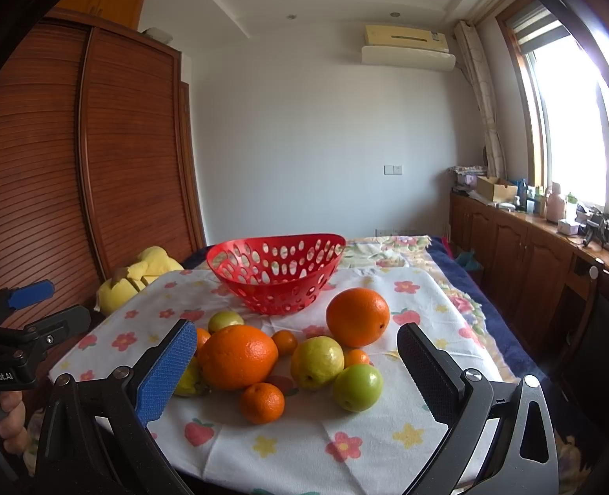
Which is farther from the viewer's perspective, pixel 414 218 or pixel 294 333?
pixel 414 218

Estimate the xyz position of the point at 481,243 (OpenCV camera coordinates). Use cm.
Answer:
(134.2, -3.8, 147.2)

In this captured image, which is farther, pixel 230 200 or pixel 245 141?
pixel 230 200

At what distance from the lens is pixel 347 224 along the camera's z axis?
2.248 metres

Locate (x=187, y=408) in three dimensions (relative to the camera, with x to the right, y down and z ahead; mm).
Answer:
(-134, 187, 209)

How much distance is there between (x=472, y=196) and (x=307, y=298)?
6.169 ft

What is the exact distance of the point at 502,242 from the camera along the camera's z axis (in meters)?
1.193

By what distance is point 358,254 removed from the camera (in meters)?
1.335

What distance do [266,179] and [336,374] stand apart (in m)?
2.162

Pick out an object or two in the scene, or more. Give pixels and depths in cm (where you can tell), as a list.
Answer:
- green apple (358, 388): 19.7 cm
- small mandarin (262, 402): 19.1 cm
- empty red basket (276, 274): 52.1 cm
- yellow-green pear-like fruit (317, 362): 22.4 cm
- table (421, 443)

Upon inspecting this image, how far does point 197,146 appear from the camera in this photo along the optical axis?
216.5 centimetres

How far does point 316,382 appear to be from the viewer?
218 mm

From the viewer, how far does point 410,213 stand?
212.0cm

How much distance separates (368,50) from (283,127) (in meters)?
1.063

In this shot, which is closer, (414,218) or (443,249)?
(443,249)

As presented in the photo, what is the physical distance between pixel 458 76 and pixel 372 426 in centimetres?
272.0

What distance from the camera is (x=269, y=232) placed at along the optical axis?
7.827 ft

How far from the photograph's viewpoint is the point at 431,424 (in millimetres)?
173
